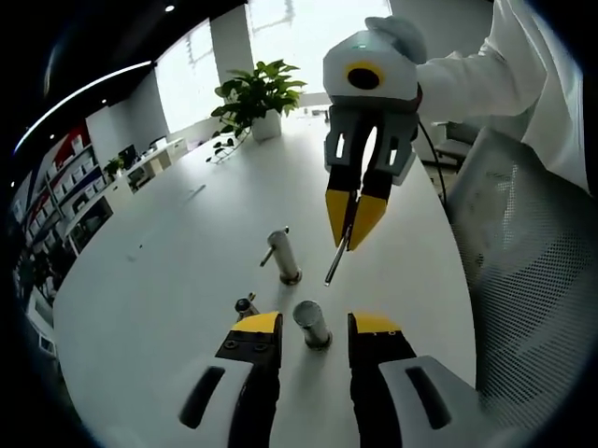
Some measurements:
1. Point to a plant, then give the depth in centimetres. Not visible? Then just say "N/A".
(257,93), 63.4 centimeters
